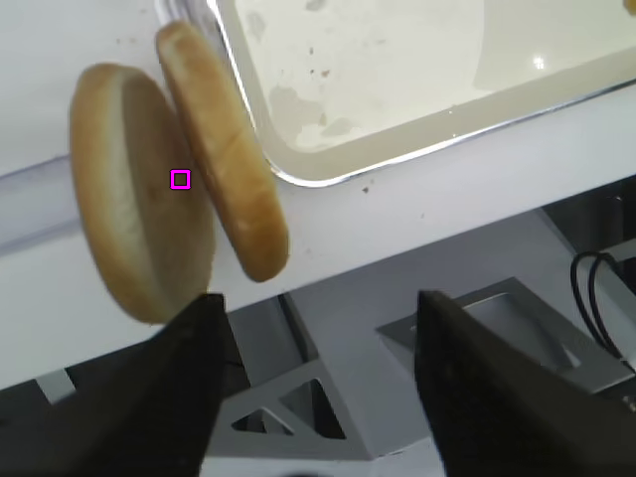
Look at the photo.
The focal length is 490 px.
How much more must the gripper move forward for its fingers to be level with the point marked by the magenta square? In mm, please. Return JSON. {"result_mm": 75}
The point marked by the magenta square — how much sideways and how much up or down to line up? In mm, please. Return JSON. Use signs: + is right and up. {"right_mm": -53, "up_mm": 15}
